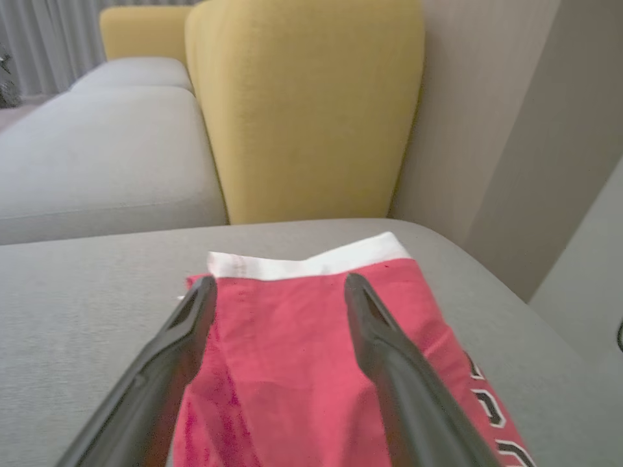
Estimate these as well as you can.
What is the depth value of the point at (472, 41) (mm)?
About 461mm
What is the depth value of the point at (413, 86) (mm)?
About 522mm
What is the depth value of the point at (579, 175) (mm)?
About 521mm
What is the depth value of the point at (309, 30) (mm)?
About 436mm
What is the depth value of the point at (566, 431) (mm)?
About 233mm
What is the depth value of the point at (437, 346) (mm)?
About 182mm
